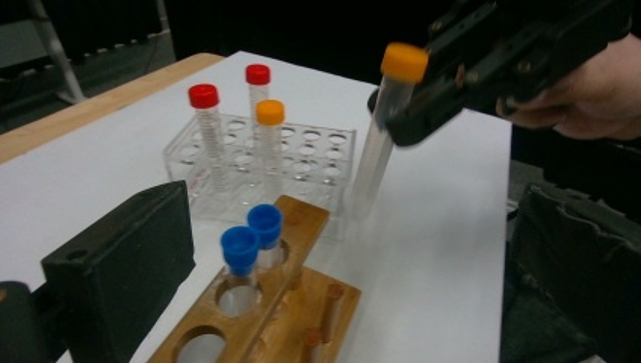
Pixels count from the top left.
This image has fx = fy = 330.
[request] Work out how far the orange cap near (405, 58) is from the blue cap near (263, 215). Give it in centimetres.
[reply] 10.0
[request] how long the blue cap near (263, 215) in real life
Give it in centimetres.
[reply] 2.1
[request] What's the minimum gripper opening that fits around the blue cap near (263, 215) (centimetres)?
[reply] 1.3
